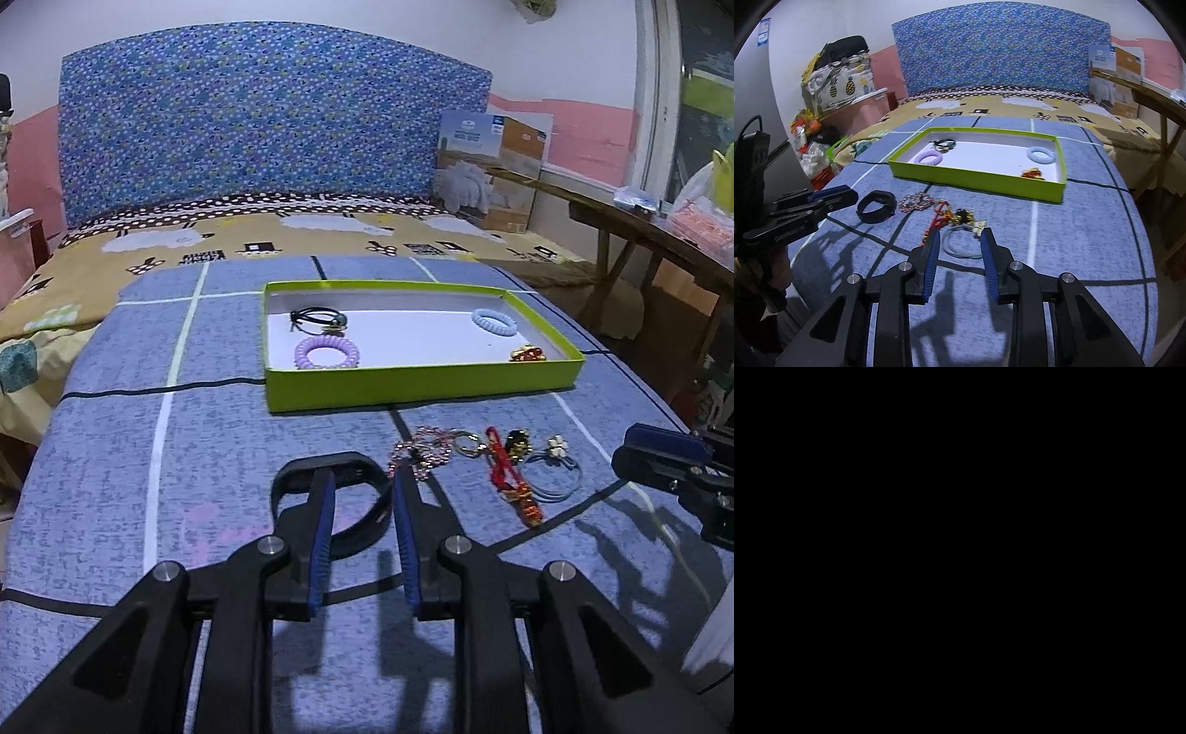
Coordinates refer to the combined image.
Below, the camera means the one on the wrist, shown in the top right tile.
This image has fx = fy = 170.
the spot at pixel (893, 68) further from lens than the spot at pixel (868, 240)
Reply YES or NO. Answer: YES
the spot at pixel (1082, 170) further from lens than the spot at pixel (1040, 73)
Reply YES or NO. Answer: NO
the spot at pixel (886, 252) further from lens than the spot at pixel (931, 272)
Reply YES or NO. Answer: YES
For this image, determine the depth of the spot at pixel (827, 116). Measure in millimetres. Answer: 903 mm.
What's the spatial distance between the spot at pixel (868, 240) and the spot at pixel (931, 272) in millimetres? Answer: My estimate is 148 mm.
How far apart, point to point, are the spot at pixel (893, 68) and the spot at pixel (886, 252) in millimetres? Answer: Roughly 1739 mm in a straight line.
